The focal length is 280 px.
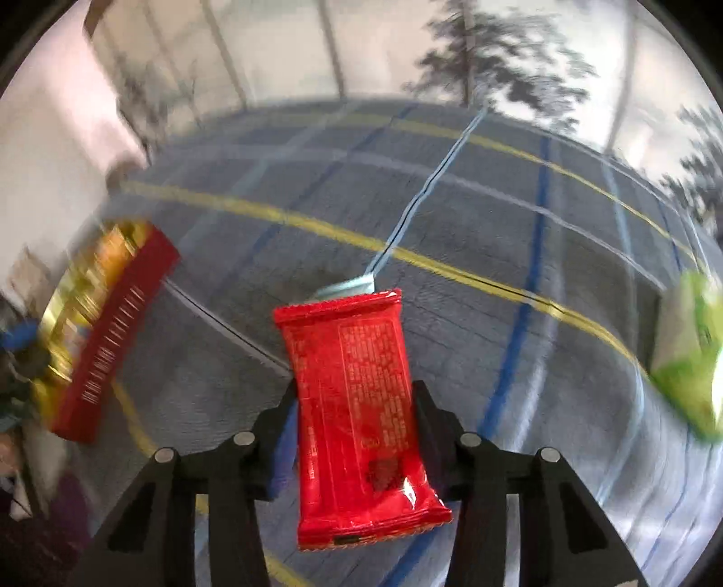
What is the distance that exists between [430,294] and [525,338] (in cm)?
6.8

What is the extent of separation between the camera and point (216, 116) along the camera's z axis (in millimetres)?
515

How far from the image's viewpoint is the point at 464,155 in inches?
9.83

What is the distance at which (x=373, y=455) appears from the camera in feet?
0.291

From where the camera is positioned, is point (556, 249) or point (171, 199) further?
point (171, 199)

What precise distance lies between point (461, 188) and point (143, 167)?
710 mm

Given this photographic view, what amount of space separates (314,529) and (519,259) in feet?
0.654

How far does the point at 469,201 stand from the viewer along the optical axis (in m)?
0.211

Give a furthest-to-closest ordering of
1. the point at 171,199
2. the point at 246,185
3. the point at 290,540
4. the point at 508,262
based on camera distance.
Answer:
the point at 171,199
the point at 246,185
the point at 508,262
the point at 290,540

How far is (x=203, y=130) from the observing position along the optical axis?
1.546 feet

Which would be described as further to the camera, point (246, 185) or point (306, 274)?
point (246, 185)

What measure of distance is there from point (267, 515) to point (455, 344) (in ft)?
0.487

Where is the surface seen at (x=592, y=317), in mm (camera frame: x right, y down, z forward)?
(165, 4, 142)

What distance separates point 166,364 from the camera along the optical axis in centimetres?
17.6

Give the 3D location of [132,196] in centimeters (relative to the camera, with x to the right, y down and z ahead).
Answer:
(-44.4, -22.9, 37.9)

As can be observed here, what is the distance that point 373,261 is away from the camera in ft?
0.632

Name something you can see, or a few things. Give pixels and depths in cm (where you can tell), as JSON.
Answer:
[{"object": "green pack", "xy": [686, 352]}, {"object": "red snack packet", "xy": [356, 406], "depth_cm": 9.7}]

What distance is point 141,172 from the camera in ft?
1.460
